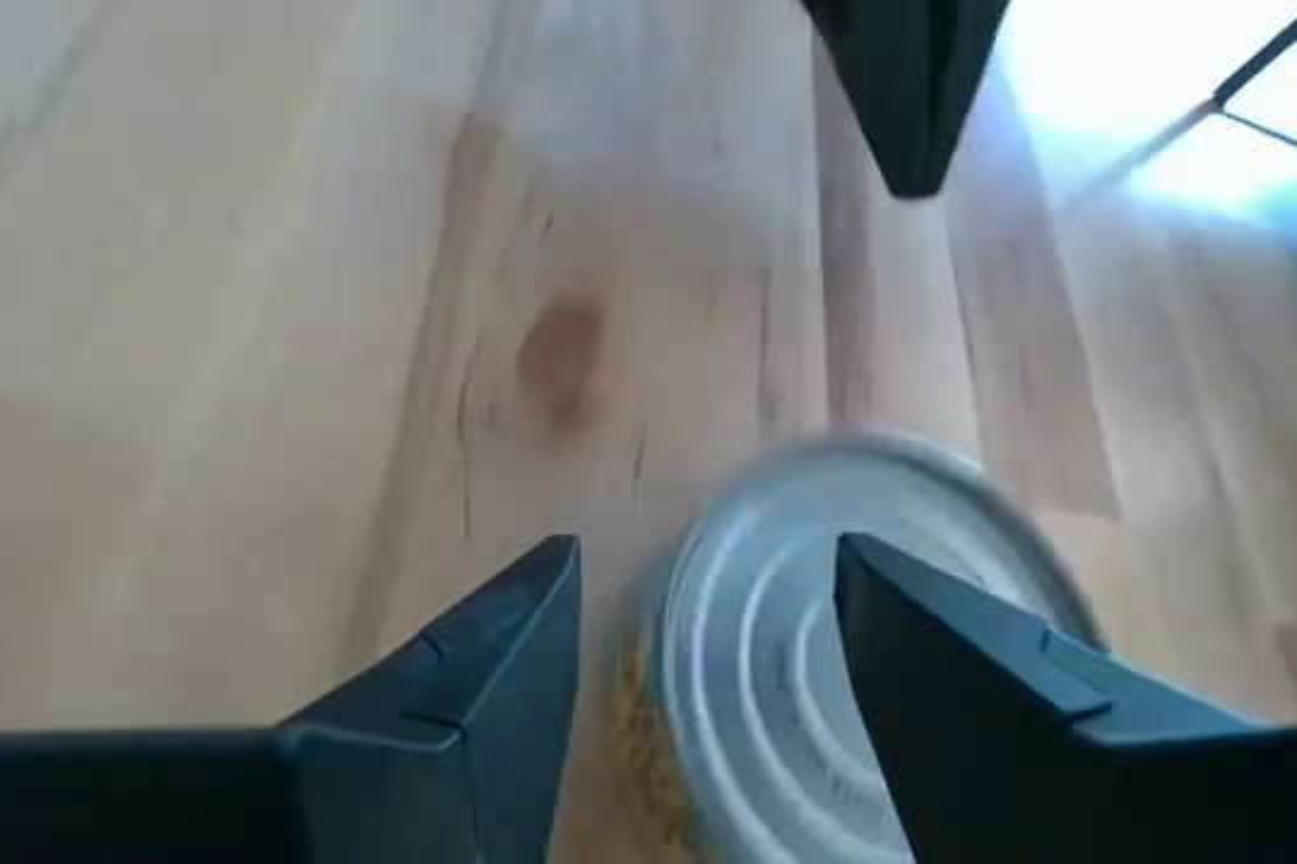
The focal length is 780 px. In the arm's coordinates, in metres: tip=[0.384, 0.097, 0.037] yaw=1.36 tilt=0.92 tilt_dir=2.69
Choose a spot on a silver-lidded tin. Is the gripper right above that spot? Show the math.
Silver-lidded tin: at (739, 732)
Where the gripper would land: (631, 640)
Gap right in the image ≈ 0.021 m
Gap up in the image ≈ -0.016 m
Image right, in the arm's axes = (cos(yaw), sin(yaw)) = (cos(1.36), sin(1.36)) = (0.209, 0.978)
Image up, in the arm's axes = (-sin(yaw), cos(yaw)) = (-0.978, 0.209)
Move = gap right * image right + gap up * image up = 0.021 * (0.209, 0.978) + (-0.016) * (-0.978, 0.209) = (0.020, 0.017) m
Goal = tip + move = (0.384, 0.097) + (0.020, 0.017) = (0.404, 0.114) m
Distance to move = sqrt(0.020^2 + 0.017^2) = 0.026 m
Lined up (within 0.02 m)? 0.026 >= 0.02, so no
